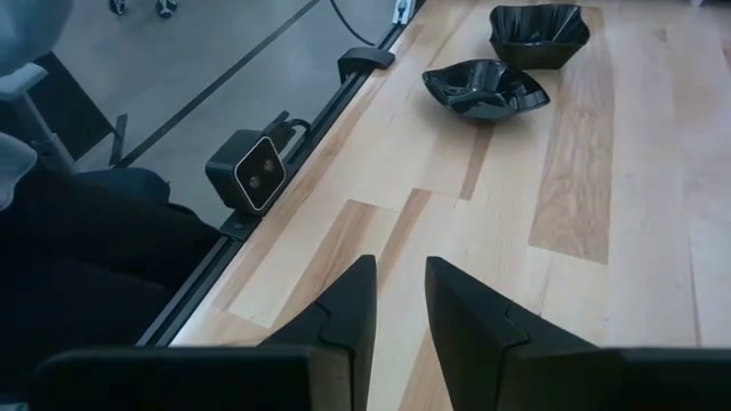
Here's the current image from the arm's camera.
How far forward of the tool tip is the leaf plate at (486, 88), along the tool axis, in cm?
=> 25.3 centimetres
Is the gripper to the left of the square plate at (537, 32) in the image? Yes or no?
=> yes
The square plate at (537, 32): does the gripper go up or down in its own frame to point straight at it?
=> up
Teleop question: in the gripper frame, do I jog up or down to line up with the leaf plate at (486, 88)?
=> up
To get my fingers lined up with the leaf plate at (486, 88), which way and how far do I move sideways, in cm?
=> right by 9.7 centimetres
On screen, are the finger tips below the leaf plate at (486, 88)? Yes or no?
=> yes
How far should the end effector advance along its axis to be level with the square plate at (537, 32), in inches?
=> 12.9 inches
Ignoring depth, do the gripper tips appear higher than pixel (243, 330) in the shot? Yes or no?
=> yes
